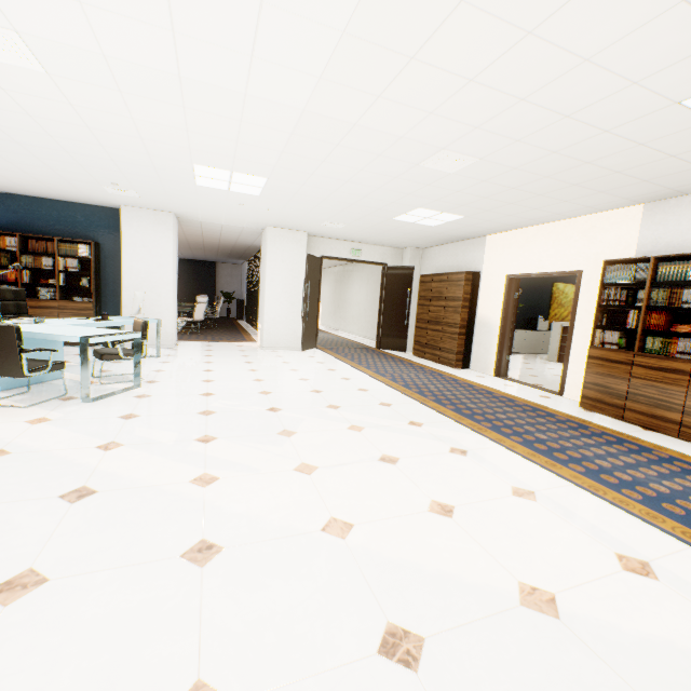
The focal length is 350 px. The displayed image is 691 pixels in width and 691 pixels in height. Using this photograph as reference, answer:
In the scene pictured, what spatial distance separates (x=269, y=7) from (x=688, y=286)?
17.0ft

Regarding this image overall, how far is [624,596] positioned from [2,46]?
5.23 meters

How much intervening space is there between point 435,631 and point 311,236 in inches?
346

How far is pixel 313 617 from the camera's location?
148 centimetres

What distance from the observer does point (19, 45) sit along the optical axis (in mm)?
2488

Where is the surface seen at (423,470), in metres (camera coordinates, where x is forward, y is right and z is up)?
(2.88, 0.65, -1.04)

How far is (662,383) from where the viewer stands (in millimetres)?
4273

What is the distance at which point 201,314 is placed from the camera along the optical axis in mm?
10719

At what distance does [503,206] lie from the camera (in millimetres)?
5461

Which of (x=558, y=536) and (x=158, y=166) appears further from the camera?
(x=158, y=166)

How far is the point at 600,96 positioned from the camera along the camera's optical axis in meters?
2.60

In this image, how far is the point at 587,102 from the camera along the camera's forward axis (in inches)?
105

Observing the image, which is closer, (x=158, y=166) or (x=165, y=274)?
(x=158, y=166)

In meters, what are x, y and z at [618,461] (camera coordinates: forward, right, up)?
(3.32, 2.62, -1.12)

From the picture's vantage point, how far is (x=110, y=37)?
2.34 metres

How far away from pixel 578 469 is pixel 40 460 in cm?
441

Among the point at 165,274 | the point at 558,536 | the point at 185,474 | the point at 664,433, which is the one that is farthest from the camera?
the point at 165,274

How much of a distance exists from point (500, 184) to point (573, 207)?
1.64m

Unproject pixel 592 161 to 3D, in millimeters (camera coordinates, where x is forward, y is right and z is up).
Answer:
(3670, 2621, 1955)

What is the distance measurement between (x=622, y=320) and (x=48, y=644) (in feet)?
21.6

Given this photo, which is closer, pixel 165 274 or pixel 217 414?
pixel 217 414

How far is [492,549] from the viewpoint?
1982mm

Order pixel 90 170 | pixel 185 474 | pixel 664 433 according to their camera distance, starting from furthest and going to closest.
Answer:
1. pixel 90 170
2. pixel 664 433
3. pixel 185 474
